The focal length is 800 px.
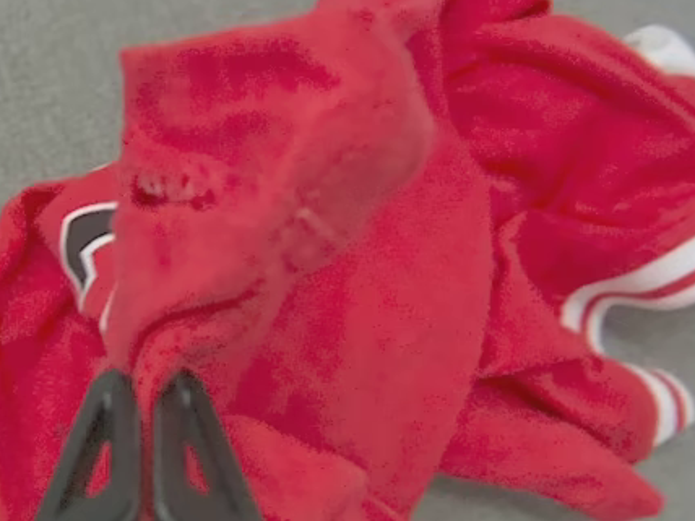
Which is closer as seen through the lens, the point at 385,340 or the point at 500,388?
the point at 385,340

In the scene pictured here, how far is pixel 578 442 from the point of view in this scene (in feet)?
0.787

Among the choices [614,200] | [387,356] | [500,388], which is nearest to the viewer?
[387,356]

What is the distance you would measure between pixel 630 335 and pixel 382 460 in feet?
0.379

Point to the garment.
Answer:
[400,258]

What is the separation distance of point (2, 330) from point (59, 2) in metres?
0.125

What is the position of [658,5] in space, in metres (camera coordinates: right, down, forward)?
(0.119, -0.100, 0.366)

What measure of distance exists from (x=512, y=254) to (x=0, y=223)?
0.492 ft

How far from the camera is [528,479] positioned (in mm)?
236

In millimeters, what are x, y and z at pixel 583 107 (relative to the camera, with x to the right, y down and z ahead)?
(67, -45, 266)

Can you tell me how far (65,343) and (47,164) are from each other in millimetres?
63

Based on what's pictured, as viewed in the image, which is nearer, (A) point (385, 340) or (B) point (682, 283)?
(A) point (385, 340)

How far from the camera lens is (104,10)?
274 millimetres

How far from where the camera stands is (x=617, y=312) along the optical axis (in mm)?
286

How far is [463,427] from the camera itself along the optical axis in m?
0.235

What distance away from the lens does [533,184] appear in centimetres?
27.0

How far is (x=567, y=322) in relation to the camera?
0.263 m

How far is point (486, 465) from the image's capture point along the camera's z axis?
235mm
